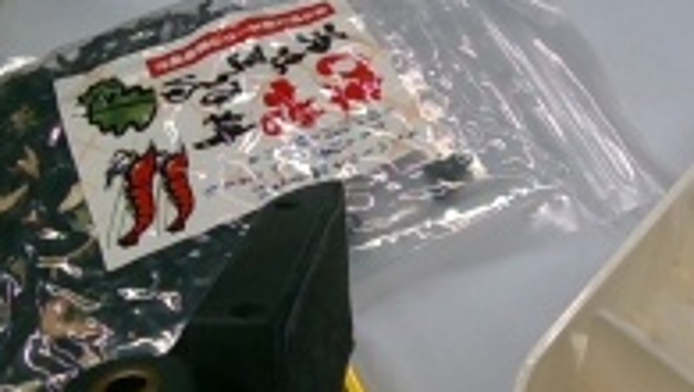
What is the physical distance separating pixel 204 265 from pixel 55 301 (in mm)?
49

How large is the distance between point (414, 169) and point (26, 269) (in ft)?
0.448

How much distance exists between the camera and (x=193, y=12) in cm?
34.8

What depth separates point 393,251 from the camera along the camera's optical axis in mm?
277

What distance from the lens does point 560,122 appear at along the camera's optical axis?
29.8 cm

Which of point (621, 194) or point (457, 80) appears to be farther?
point (457, 80)

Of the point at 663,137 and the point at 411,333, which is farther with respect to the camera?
the point at 663,137

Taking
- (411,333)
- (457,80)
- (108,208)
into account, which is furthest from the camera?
(457,80)

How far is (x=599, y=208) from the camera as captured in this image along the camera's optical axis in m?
0.271

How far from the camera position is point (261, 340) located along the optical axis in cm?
7.1

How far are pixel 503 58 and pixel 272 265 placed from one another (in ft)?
0.853

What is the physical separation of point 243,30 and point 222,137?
0.200ft

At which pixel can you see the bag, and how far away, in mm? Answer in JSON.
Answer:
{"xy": [211, 144], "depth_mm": 293}

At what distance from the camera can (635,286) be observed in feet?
0.696

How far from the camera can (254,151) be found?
11.42 inches

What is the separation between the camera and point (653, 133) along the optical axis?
0.937ft

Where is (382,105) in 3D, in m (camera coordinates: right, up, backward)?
(0.015, 0.036, -0.306)

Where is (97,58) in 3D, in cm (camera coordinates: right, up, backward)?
(-10.0, 5.6, -33.3)
